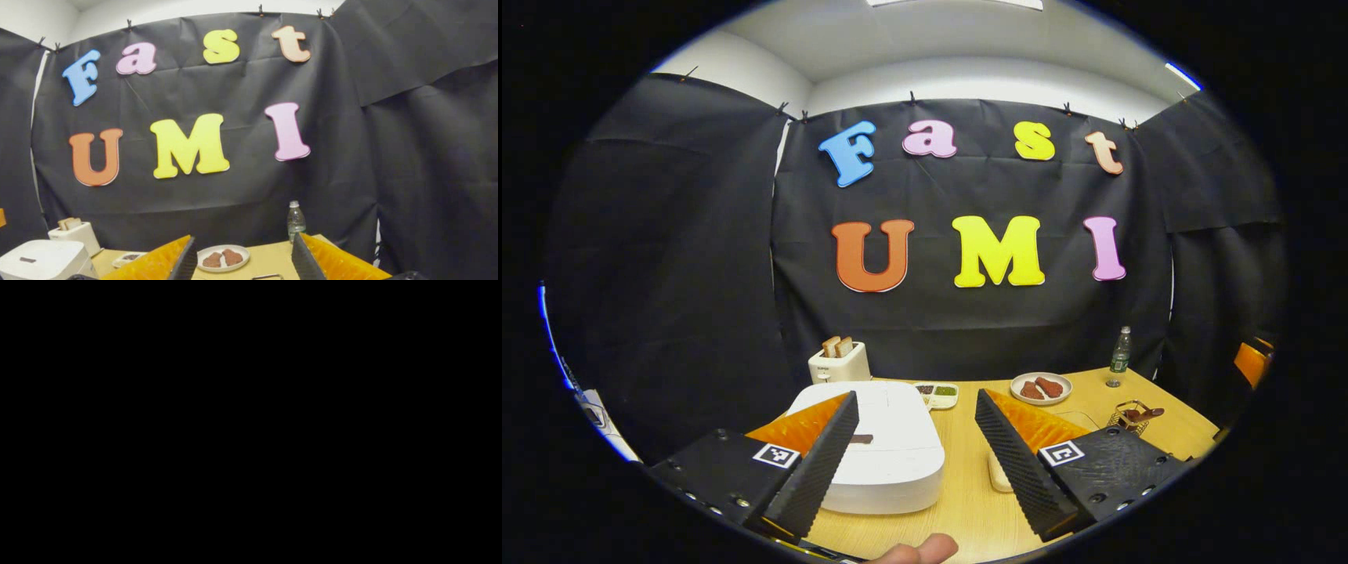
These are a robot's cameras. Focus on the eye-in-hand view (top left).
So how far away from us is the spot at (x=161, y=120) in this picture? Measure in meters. 0.962 m or so.
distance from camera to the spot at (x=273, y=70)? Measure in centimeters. Roughly 103.4 cm.
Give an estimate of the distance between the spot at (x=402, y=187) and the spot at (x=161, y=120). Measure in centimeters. Straight line: 116.5 cm.
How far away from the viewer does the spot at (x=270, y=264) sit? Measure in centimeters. It's roughly 58.9 cm from the lens.
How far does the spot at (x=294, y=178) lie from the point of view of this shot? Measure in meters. That's 0.952 m.
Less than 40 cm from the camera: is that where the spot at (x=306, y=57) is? nope
